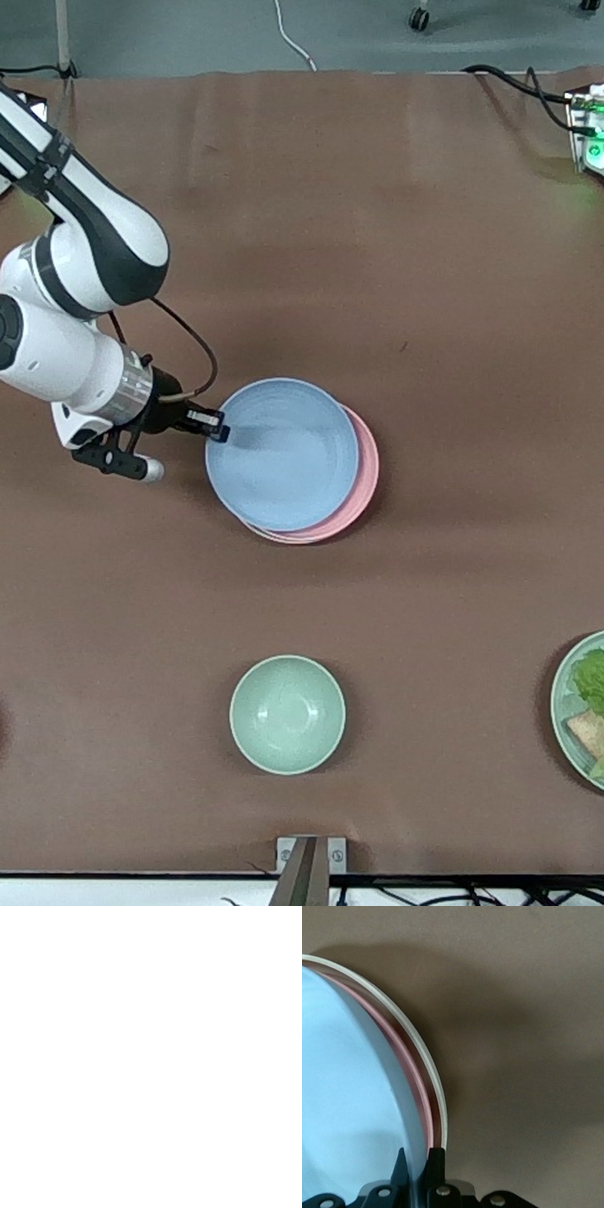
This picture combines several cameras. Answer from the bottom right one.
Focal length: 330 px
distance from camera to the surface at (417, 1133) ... 146 mm
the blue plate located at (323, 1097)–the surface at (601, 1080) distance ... 170 mm
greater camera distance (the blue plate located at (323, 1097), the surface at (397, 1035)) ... the blue plate located at (323, 1097)
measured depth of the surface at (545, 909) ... 148 mm
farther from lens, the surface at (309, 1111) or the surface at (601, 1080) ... the surface at (309, 1111)
